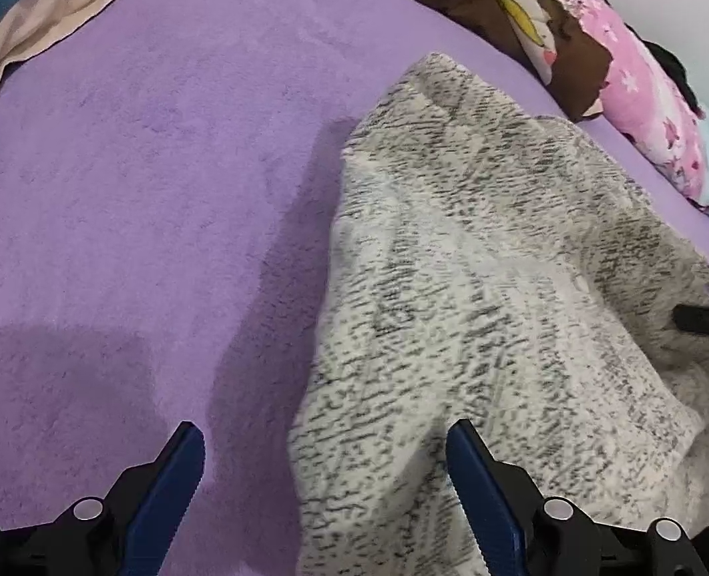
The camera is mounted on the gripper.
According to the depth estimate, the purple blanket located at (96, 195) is 18.1 centimeters from the camera.
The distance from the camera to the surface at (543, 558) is 6.0 centimeters.
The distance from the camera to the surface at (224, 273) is 19.6 centimeters.
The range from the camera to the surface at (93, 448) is 13.4 centimeters.
